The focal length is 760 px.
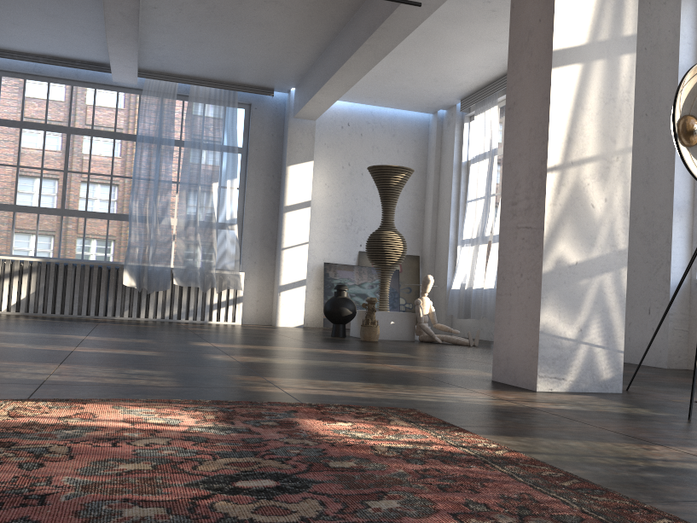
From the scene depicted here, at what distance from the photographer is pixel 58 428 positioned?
231cm

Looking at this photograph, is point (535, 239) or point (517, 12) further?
point (517, 12)

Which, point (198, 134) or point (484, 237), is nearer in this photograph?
point (484, 237)

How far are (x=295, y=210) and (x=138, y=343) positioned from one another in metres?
6.37

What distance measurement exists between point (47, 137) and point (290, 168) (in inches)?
150

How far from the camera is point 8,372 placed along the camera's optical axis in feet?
12.8

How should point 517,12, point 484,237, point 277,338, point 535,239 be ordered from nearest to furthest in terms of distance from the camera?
point 535,239 → point 517,12 → point 277,338 → point 484,237

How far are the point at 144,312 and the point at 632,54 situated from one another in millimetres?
9162

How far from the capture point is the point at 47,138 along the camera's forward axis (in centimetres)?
1203

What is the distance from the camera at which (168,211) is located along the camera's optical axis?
12197 mm

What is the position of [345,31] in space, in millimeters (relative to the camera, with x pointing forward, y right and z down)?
(9669, -43, -2925)

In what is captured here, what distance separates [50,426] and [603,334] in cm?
324

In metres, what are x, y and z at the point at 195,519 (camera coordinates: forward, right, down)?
(1.48, -0.30, 0.50)

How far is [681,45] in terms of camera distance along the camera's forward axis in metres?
7.23

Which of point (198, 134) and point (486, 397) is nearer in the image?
point (486, 397)

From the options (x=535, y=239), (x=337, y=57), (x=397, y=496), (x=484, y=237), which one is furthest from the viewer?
(x=484, y=237)

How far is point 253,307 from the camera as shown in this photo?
42.1ft

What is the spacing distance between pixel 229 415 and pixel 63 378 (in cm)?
142

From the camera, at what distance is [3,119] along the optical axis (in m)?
11.9

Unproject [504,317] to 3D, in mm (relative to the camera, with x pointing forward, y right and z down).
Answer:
(4779, 997, 359)

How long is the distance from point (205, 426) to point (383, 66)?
938 cm

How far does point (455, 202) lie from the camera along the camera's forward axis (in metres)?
12.9

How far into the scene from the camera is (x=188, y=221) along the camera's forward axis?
40.1ft
